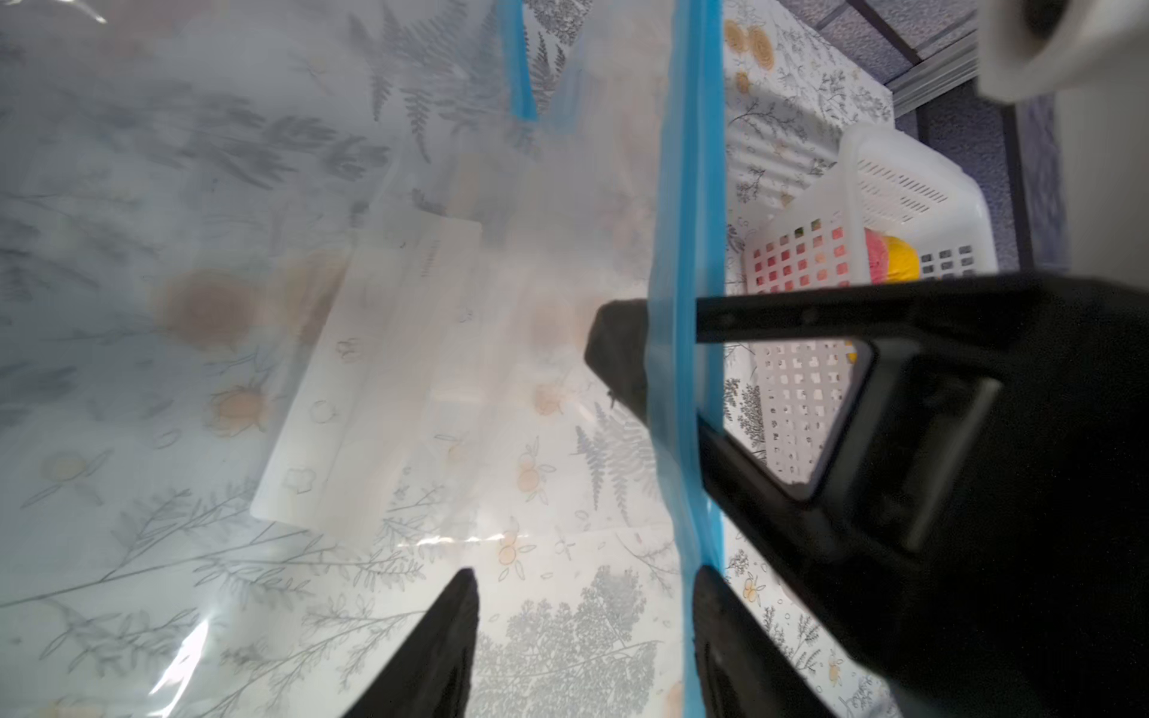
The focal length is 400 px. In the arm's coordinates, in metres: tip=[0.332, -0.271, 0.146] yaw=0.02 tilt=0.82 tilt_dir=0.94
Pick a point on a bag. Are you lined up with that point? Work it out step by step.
Bag: at (372, 312)
Where the gripper would land if it went straight down: (441, 500)
Error right in the picture ≈ -0.036 m
Error up in the picture ≈ 0.084 m
Picture right, in the arm's axes = (cos(yaw), sin(yaw)) = (cos(0.02), sin(0.02)) = (1.000, 0.020)
Picture up, in the arm's axes = (-sin(yaw), cos(yaw)) = (-0.020, 1.000)
Move = error right * picture right + error up * picture up = -0.036 * (1.000, 0.020) + 0.084 * (-0.020, 1.000) = (-0.038, 0.083) m
Target = tip + move = (0.332, -0.271) + (-0.038, 0.083) = (0.294, -0.188) m
Distance to move = sqrt((-0.038)^2 + 0.083^2) = 0.091 m
Lined up (within 0.02 m)? 0.091 >= 0.02, so no
